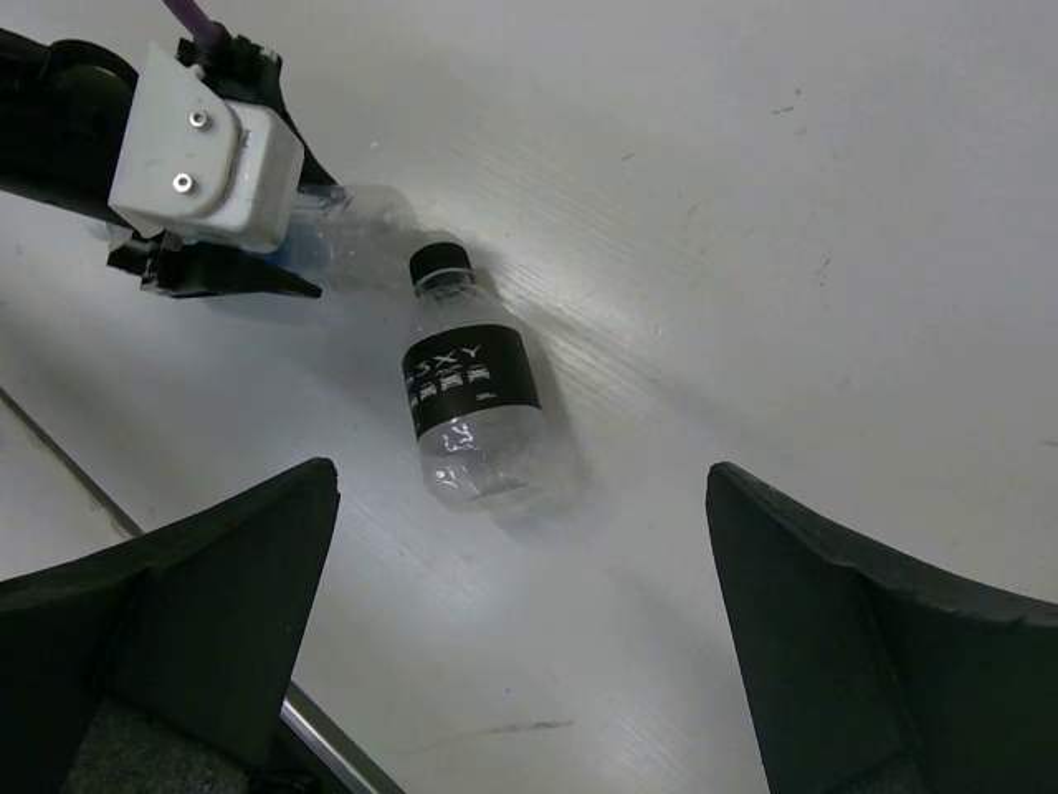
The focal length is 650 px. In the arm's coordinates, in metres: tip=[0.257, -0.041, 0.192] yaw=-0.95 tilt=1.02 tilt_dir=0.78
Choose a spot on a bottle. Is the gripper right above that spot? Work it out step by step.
Bottle: pixel (480, 420)
Going straight down, the gripper lands at: (625, 478)
Offset right in the image ≈ -0.056 m
Offset up in the image ≈ 0.025 m
Image right, in the arm's axes = (cos(yaw), sin(yaw)) = (cos(-0.95), sin(-0.95)) = (0.582, -0.813)
Image up, in the arm's axes = (-sin(yaw), cos(yaw)) = (0.813, 0.582)
Move = offset right × image right + offset up × image up = -0.056 × (0.582, -0.813) + 0.025 × (0.813, 0.582) = (-0.012, 0.060) m
Target = tip + move = (0.257, -0.041) + (-0.012, 0.060) = (0.245, 0.019) m
Length of the move = √((-0.012)² + 0.060²) = 0.061 m
Lined up (within 0.02 m)? 0.061 ≥ 0.02, so no
